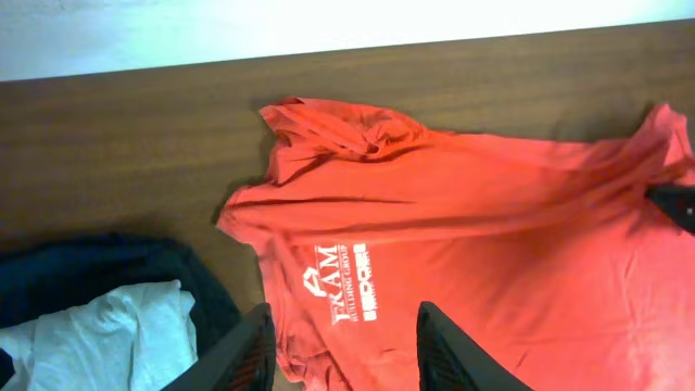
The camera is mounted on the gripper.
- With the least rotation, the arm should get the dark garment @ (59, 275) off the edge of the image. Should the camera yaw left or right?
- Right.
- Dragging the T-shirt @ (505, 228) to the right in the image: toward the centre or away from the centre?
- Away from the centre.
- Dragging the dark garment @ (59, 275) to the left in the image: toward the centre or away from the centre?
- Away from the centre.
